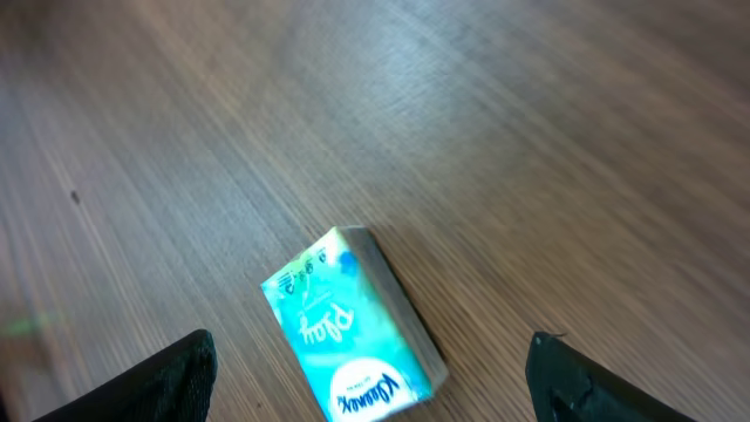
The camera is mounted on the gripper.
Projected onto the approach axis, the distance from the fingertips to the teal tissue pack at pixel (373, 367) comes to 3.4 cm.
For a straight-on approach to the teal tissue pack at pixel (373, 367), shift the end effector 0.1 cm to the right and 4.2 cm down.
